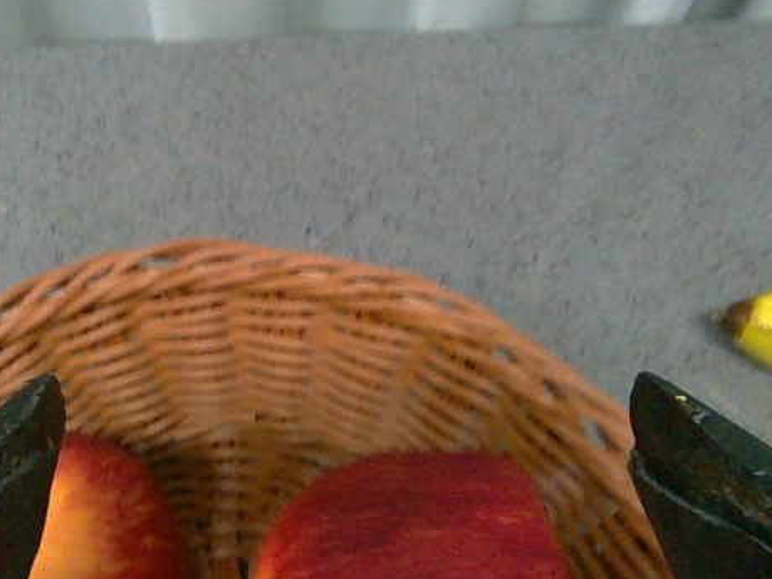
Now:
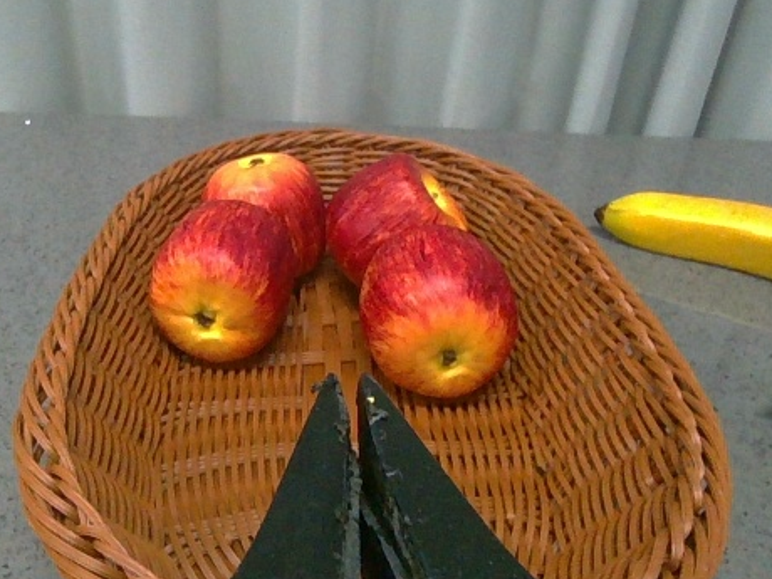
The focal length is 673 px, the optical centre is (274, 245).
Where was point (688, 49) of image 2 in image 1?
out of view
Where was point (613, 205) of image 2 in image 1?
[765, 318]
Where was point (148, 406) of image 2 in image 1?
out of view
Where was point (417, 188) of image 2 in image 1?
out of view
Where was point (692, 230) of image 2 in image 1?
out of view
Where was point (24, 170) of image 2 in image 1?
out of view
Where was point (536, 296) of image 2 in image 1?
out of view
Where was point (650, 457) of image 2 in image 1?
out of view
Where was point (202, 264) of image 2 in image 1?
out of view
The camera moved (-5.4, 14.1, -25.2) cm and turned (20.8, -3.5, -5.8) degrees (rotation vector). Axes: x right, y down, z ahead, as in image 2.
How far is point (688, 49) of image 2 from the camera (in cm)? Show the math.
Same point in image 1: out of view, so can't triangulate
Depth ≈ 58.1 cm
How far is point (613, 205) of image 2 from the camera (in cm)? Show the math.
Same point in image 1: (765, 318)
Lens distortion: small
With the camera's turn undone = (765, 318) rotated by (-20.8, 3.5, 5.8) degrees = (879, 664)
Disparity in y = 664 − 205 = 459 px
Pixels from centre = 664 − 245 = 419 px
Depth = (focal length × move down − pixels from centre × move ahead) ÷ disparity = (673 × 14.1 − 419 × (-25.2)) ÷ 459 = (9489.3 − (-10558.8)) ÷ 459 = 20048.1 ÷ 459 = 43.7 cm
